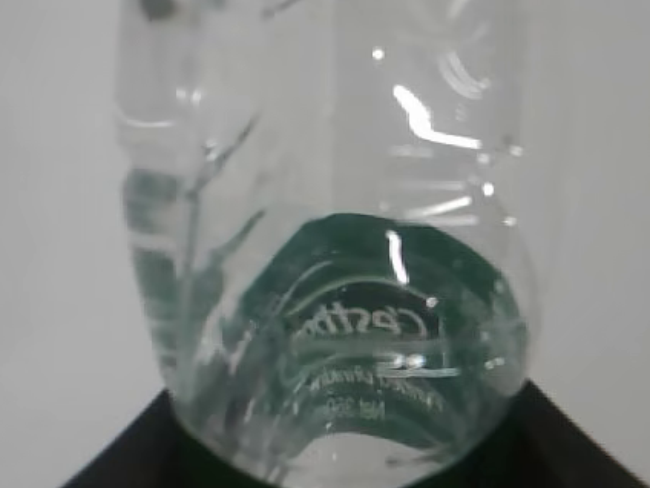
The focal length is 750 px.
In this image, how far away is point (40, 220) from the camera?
1.095ft

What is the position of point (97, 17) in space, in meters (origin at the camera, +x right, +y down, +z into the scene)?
(-0.102, -0.102, 0.345)

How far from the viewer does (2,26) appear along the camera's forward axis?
0.29 m

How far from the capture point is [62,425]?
373 mm

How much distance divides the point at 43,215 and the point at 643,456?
0.28 metres

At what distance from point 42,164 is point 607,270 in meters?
0.25

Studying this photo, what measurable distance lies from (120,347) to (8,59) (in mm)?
166

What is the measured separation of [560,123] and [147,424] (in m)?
0.26

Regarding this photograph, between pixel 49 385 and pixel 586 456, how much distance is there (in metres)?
0.32

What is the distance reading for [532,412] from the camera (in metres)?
0.10

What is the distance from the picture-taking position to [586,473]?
8.5cm

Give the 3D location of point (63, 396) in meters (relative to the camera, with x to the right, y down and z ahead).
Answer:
(-0.126, 0.074, 0.371)

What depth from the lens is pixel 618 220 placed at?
0.32 metres

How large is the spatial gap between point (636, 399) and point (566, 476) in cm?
26.5

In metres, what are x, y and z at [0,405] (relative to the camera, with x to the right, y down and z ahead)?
(-0.139, 0.069, 0.331)

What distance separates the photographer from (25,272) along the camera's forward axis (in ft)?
1.09

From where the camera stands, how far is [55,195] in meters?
0.34

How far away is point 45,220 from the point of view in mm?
337
